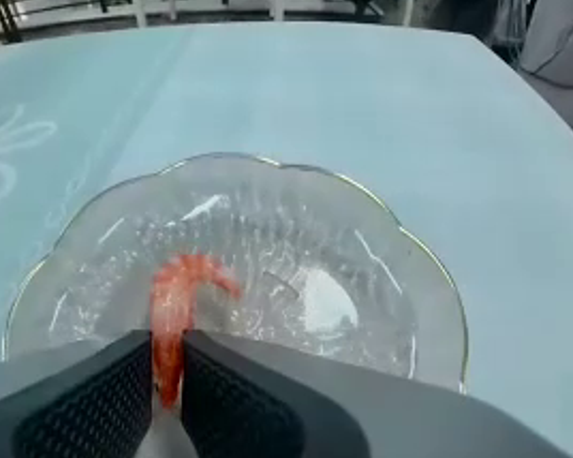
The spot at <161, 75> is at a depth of 264 mm.
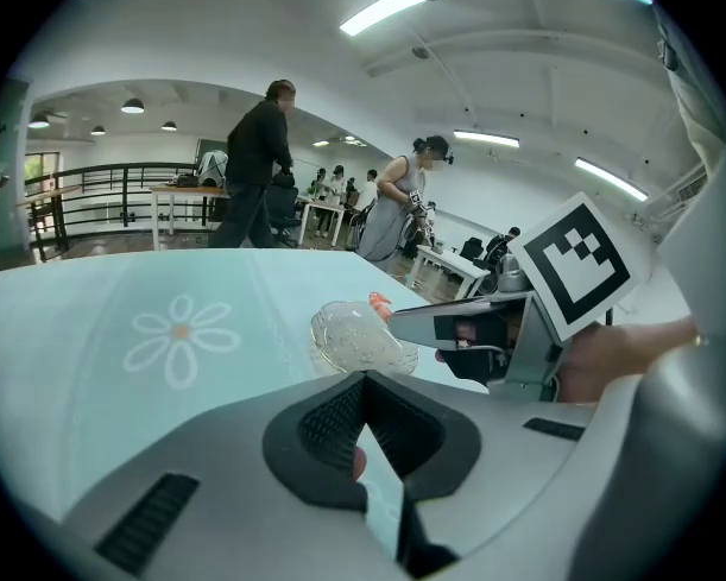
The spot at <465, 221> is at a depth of 3855 mm.
